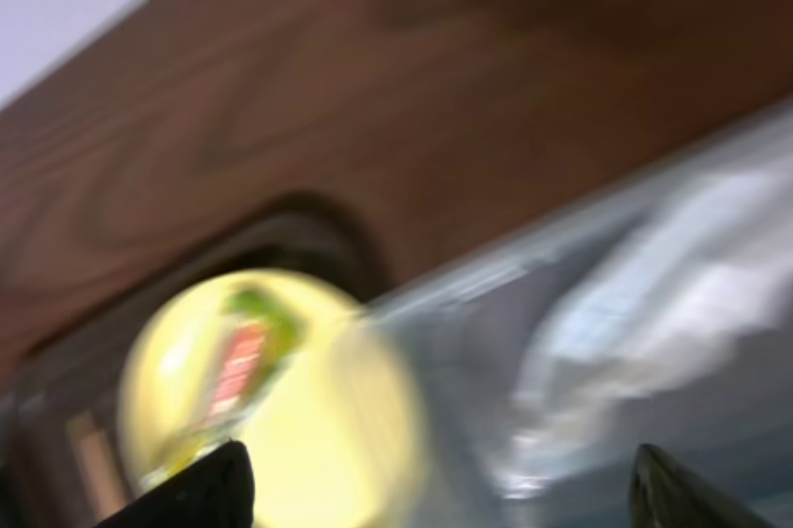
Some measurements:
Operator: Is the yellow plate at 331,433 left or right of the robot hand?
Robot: My answer: left.
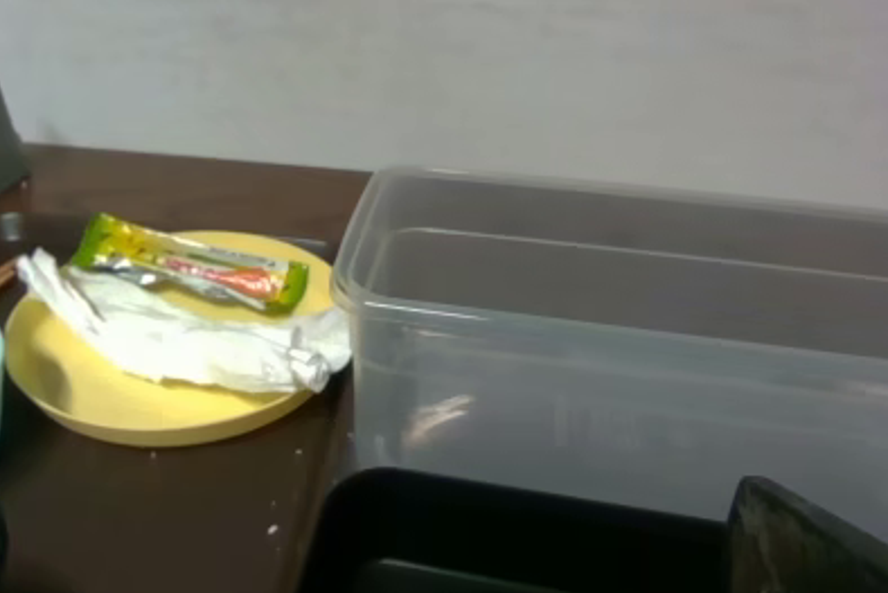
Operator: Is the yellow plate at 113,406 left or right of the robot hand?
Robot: My answer: left.
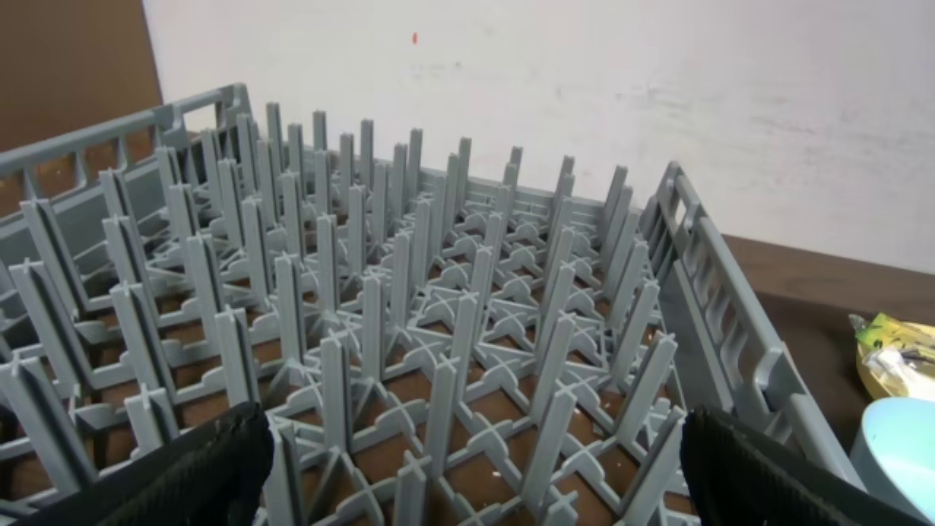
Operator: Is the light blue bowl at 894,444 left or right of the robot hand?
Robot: My answer: right.
